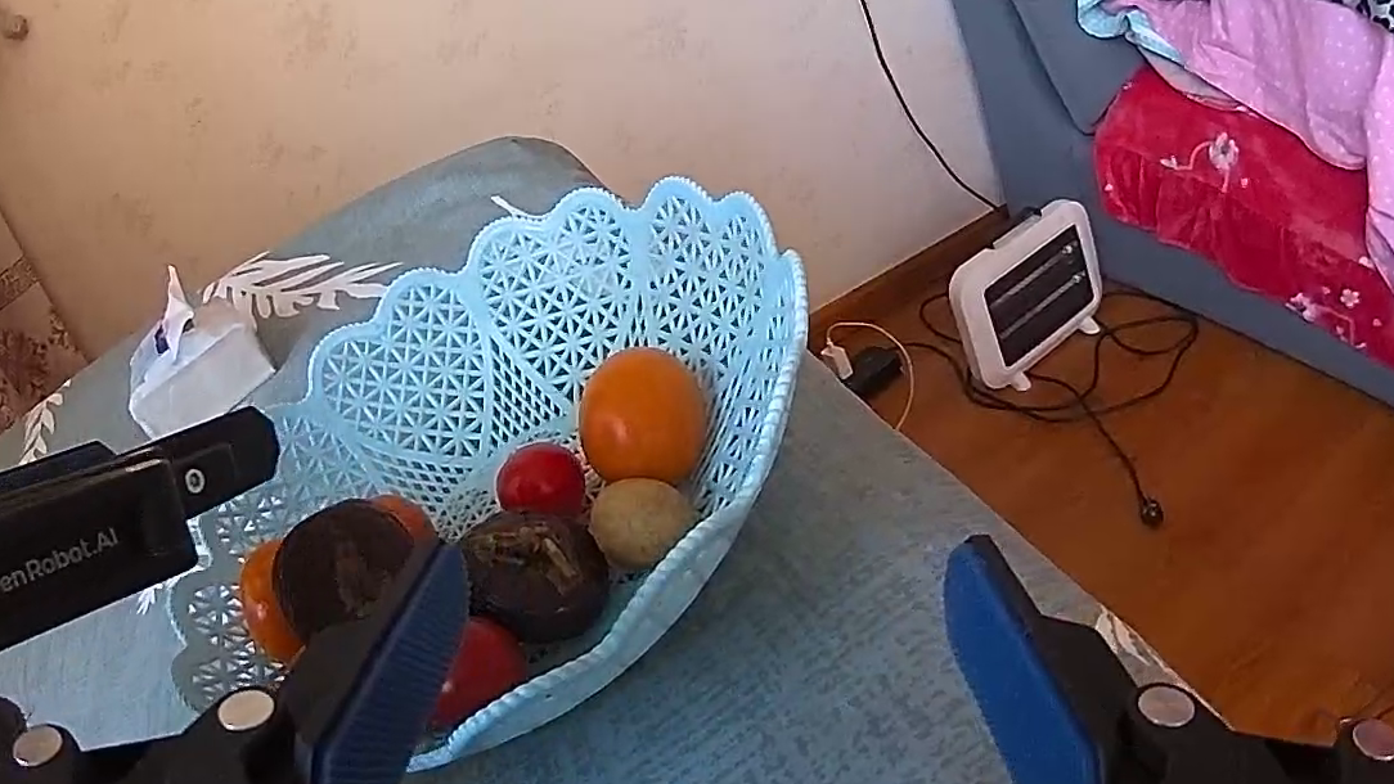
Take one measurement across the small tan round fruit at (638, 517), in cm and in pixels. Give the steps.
Actual size ≈ 2.4 cm
Opposite edges: (603, 552), (670, 486)
Size in pixels = √((670 − 603)² + (552 − 486)²) = 94 px
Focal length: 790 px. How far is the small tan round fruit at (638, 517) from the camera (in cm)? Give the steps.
Distance from the camera = focal length × actual size ÷ size in pixels = 790 × 2.4 ÷ 94 = 20.2 cm
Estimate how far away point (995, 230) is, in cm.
159.4
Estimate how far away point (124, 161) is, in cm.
99.3
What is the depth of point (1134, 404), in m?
1.134
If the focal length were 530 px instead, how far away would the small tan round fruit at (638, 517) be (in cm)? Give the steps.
Distance from the camera = focal length × actual size ÷ size in pixels = 530 × 2.4 ÷ 94 = 13.5 cm
